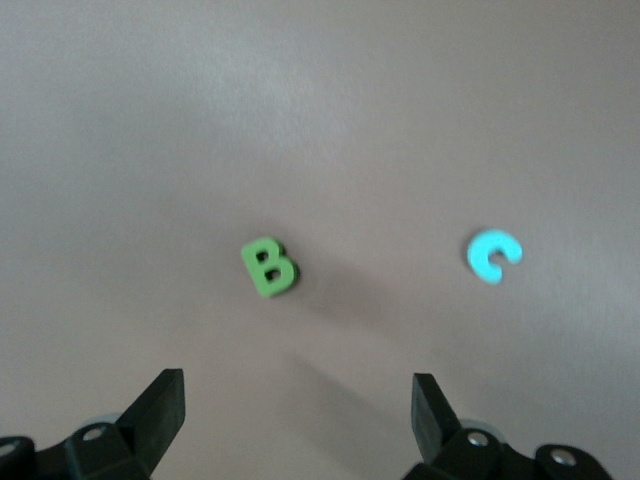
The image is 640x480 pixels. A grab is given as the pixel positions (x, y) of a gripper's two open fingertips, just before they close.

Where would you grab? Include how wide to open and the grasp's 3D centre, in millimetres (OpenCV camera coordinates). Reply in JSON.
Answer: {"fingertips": [[239, 282], [306, 245]], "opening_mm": 47, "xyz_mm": [-30, 11, 225]}

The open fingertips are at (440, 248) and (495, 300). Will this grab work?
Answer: No

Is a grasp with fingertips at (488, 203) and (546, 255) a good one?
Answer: No

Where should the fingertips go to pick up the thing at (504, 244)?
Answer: [[469, 293], [509, 213]]

